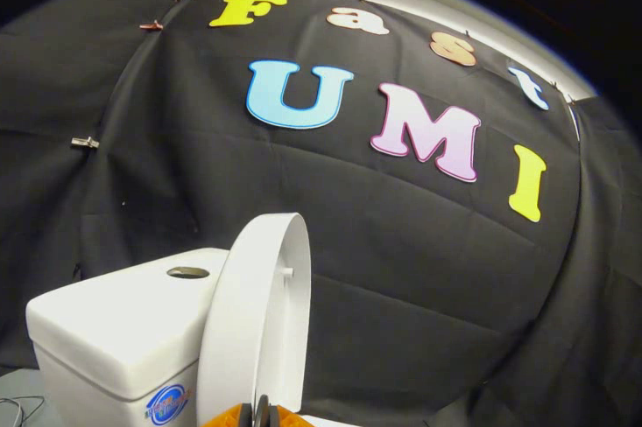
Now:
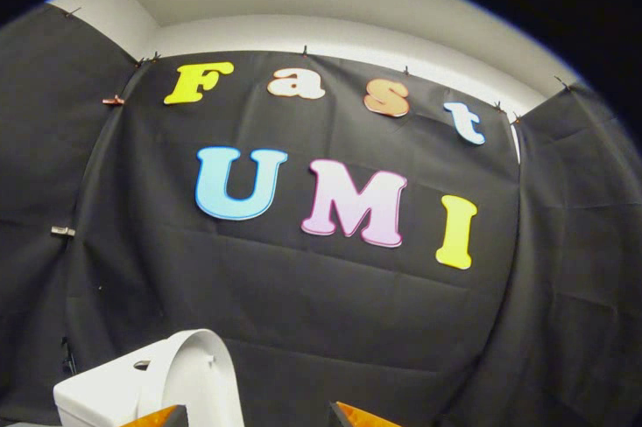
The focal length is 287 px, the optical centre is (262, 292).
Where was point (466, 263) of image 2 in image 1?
[536, 216]
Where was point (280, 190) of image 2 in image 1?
[346, 105]
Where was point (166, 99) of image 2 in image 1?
[212, 22]
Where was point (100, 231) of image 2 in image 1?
[128, 141]
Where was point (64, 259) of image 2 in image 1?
[83, 173]
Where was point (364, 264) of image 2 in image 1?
[438, 194]
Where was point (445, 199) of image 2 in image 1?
[517, 148]
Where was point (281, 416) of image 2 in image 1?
[323, 362]
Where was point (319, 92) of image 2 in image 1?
[383, 30]
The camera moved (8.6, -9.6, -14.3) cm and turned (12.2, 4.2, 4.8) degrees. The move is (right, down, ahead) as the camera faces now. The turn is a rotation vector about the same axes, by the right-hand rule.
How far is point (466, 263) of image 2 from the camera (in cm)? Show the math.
Same point in image 1: (536, 216)
Lens distortion: too large to triangulate
Estimated depth: about 82.5 cm
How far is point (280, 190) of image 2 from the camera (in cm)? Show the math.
Same point in image 1: (346, 105)
Lens distortion: too large to triangulate
Estimated depth: about 90.3 cm
